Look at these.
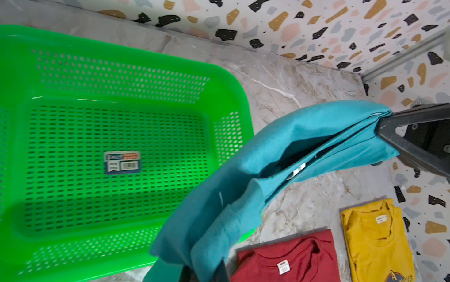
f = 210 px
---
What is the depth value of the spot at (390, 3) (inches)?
21.7
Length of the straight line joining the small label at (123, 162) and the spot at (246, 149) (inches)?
10.9
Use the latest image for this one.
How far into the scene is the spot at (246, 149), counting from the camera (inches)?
4.2
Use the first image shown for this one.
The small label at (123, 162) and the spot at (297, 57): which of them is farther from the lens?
spot at (297, 57)
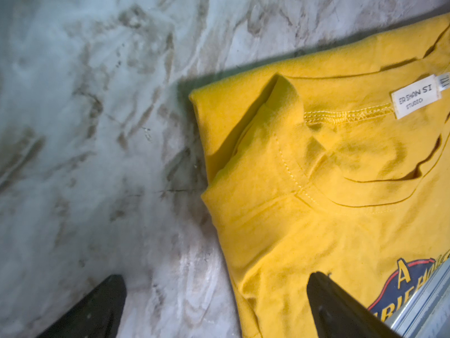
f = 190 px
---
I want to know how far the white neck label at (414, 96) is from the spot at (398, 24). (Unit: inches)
2.1
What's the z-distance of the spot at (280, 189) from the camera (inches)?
4.2
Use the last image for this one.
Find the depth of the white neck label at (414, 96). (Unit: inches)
5.9
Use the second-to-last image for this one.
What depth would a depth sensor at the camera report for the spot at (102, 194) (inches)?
11.5
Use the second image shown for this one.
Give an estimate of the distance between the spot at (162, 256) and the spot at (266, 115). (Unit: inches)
3.5
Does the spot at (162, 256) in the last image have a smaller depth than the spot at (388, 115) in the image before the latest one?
yes
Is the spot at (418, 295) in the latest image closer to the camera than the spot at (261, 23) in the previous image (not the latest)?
yes
